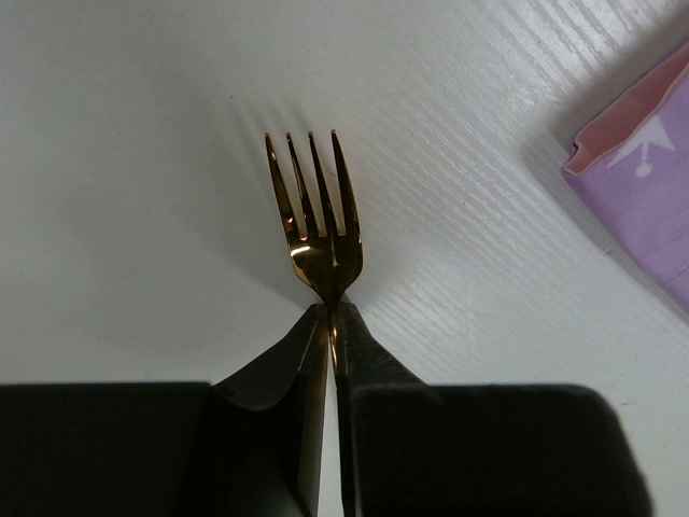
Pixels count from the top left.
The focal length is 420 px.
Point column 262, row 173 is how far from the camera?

0.125 metres.

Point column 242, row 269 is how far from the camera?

0.142 metres.

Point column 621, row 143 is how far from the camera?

0.097 metres.

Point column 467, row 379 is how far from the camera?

0.163 metres.

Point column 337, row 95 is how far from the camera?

0.113 metres.

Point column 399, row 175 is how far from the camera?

0.123 metres.

